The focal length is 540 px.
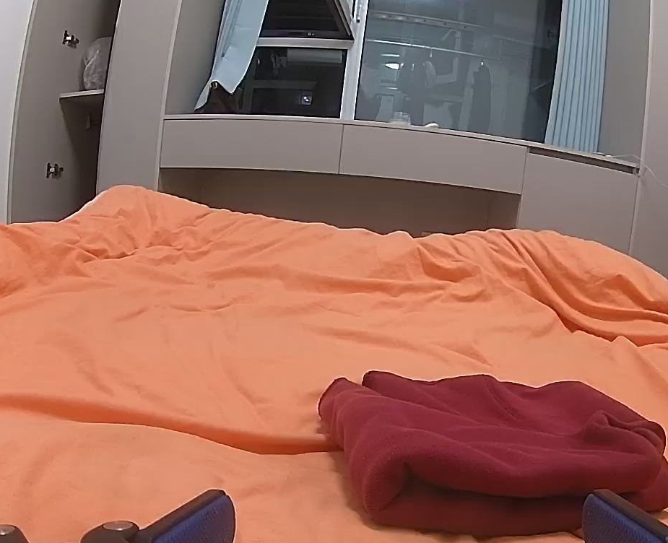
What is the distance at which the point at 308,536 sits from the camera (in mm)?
227

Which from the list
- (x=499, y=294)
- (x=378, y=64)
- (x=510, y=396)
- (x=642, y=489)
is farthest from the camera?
(x=378, y=64)

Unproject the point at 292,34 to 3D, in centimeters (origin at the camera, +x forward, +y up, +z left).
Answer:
(254.6, 120.2, 23.9)

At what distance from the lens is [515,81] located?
2655 millimetres

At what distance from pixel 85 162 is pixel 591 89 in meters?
2.323

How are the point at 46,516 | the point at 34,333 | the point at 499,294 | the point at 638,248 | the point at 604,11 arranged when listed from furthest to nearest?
the point at 604,11 → the point at 638,248 → the point at 499,294 → the point at 34,333 → the point at 46,516

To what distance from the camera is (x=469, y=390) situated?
0.465 meters

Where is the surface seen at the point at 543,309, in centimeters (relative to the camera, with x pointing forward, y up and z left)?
(94.6, -6.3, -38.5)

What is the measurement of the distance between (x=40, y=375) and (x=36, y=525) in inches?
14.56

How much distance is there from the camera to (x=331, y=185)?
2.076m

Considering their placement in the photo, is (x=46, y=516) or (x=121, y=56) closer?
(x=46, y=516)

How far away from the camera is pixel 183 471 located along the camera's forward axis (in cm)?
26.7

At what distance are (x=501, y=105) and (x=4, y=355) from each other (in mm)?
2666

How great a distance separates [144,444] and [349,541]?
0.453 ft

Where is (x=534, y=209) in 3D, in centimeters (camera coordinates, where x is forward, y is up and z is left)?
(190.5, 24.5, -72.9)

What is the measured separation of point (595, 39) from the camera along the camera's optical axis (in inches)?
85.99

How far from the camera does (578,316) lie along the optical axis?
3.075 feet

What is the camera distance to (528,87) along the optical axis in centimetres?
265.1

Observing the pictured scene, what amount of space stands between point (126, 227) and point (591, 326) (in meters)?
1.047

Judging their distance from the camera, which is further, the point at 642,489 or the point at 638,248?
the point at 638,248

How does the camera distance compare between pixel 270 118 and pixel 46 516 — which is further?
pixel 270 118

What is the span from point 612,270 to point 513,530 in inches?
33.96

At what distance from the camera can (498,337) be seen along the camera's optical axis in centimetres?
78.2
